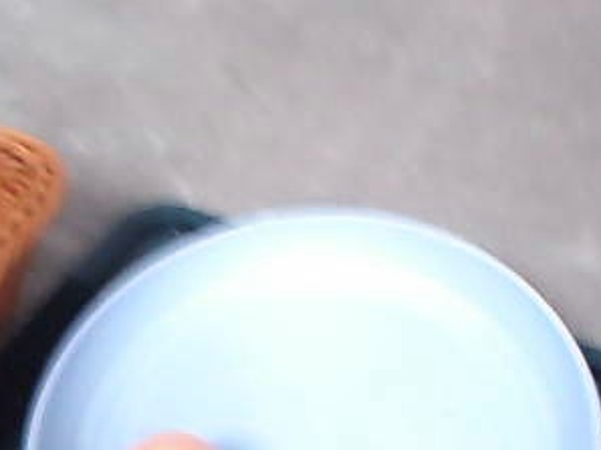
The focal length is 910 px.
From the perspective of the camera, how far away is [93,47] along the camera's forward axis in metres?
0.539

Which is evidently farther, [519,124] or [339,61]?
[339,61]

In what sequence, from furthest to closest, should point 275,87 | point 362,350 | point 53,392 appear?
point 275,87 → point 362,350 → point 53,392

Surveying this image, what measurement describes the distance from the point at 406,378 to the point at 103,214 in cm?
17.5

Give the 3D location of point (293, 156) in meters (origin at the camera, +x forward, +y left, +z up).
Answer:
(0.459, 0.003, 0.034)

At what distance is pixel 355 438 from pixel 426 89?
0.731ft

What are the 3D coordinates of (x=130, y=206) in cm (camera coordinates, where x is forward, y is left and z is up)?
(44.2, 8.2, 0.8)

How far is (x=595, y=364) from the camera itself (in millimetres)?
347

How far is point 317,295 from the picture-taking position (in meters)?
0.376

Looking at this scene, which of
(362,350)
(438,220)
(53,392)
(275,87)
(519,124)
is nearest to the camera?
(53,392)

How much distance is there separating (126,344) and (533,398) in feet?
0.514

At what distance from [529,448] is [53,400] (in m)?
0.172

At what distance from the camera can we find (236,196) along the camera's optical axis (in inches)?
17.37

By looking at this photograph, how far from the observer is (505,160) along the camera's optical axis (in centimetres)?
44.6

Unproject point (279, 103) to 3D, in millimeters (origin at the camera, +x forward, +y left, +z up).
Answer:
(491, 11, 63)

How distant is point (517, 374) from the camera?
33.7cm

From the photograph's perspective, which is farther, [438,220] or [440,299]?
[438,220]

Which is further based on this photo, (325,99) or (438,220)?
(325,99)

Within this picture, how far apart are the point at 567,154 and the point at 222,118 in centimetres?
17.6

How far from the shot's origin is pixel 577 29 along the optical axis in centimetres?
51.6

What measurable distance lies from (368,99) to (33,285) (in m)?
0.196

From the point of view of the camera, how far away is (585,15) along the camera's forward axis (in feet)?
1.723

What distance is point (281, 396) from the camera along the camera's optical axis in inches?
13.64
